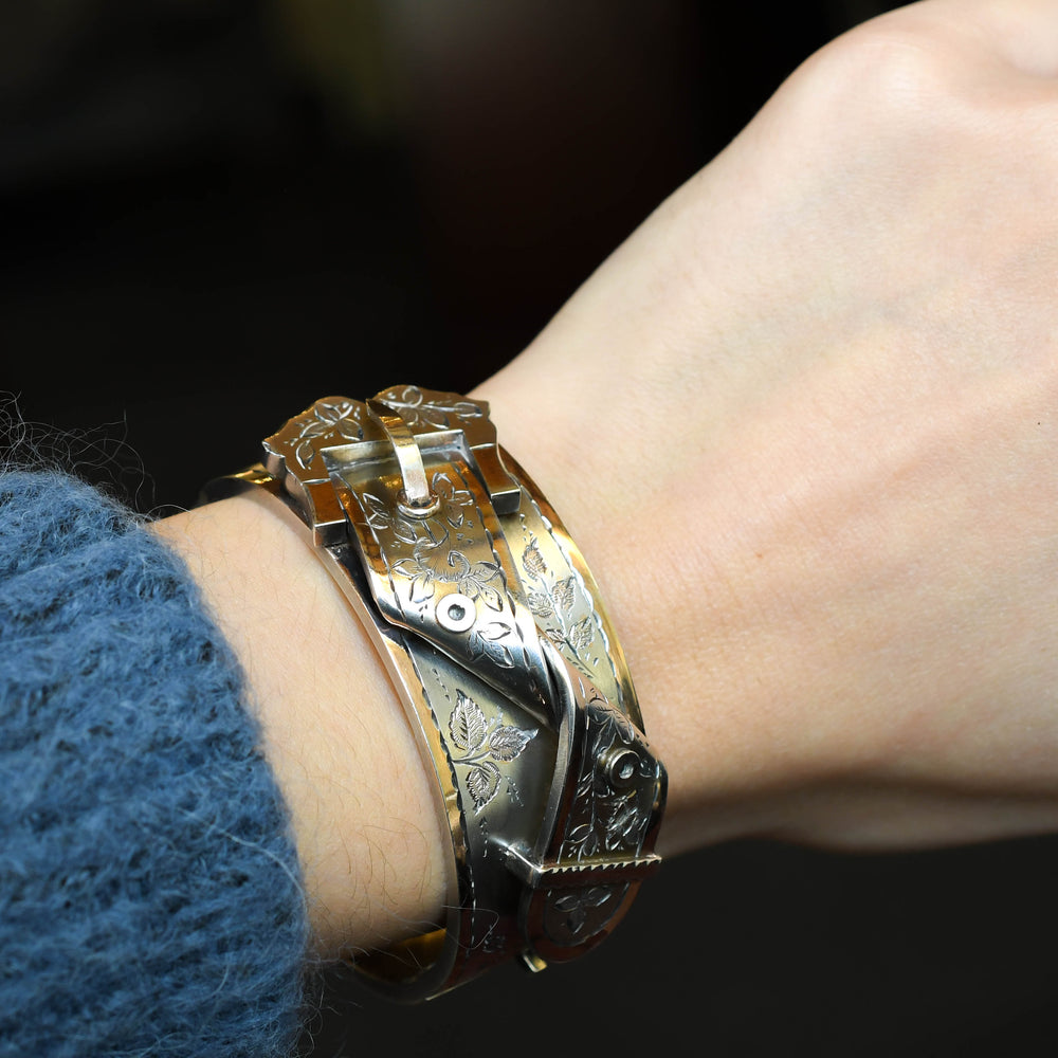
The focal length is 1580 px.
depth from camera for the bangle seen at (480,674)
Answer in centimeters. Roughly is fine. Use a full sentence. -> From where the picture was taken, the bangle seen at (480,674) is about 16 centimeters away.
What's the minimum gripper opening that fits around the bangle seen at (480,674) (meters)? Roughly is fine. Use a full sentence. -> Width-wise, the bangle seen at (480,674) comes in at 0.02 meters.
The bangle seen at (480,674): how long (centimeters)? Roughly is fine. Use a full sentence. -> Measured end to end, the bangle seen at (480,674) is approximately 6 centimeters.
